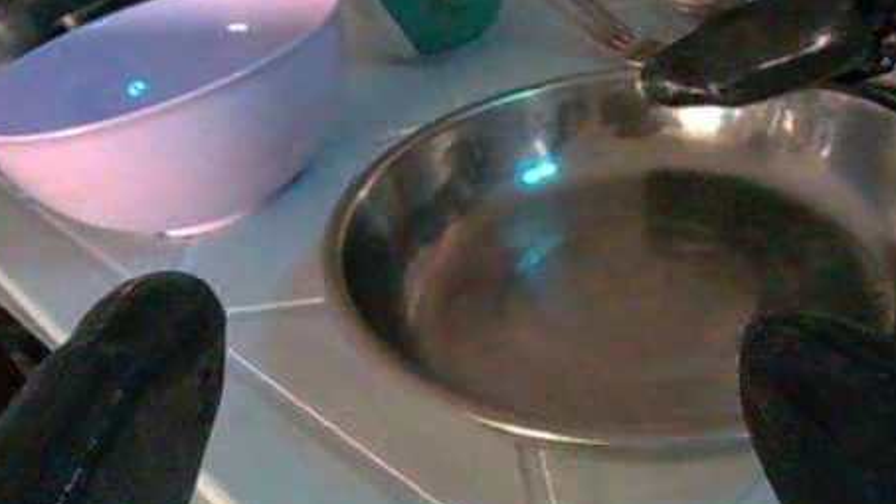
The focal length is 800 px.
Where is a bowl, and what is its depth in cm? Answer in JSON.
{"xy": [171, 111], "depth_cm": 23.7}
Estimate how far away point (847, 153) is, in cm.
22.0
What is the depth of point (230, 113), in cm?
24.9
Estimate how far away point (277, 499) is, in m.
0.188
